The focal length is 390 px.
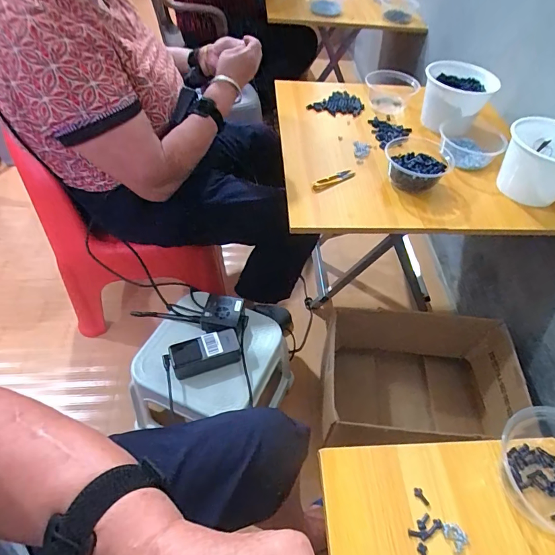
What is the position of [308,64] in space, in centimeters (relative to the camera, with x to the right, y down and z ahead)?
(14.9, -100.8, 187.4)

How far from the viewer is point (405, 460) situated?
1.461 ft

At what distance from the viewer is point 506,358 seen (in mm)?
921

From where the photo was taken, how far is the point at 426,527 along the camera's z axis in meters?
0.40

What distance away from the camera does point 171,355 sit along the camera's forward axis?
2.545ft

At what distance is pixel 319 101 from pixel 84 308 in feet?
2.85

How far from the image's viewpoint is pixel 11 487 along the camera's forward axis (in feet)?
0.82

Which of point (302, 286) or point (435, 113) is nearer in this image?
point (435, 113)

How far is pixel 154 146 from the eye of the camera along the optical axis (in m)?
0.73

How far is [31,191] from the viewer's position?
0.94 metres

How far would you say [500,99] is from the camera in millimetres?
995

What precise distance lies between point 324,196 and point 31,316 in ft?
3.21

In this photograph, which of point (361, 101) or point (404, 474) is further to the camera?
point (361, 101)

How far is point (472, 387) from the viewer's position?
3.217 feet

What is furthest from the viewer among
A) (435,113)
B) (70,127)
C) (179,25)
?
(179,25)

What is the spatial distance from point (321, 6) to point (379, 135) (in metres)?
0.81

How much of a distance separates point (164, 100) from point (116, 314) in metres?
0.68

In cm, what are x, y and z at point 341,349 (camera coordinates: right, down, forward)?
(17.8, 19.8, 106.1)

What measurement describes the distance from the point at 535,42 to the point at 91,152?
1019 mm

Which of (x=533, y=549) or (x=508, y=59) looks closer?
(x=533, y=549)

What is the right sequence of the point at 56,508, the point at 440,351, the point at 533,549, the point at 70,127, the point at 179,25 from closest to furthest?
the point at 56,508 < the point at 533,549 < the point at 70,127 < the point at 440,351 < the point at 179,25

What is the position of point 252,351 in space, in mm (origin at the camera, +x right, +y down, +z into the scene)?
(-51, 155, 817)

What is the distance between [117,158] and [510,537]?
0.80 metres
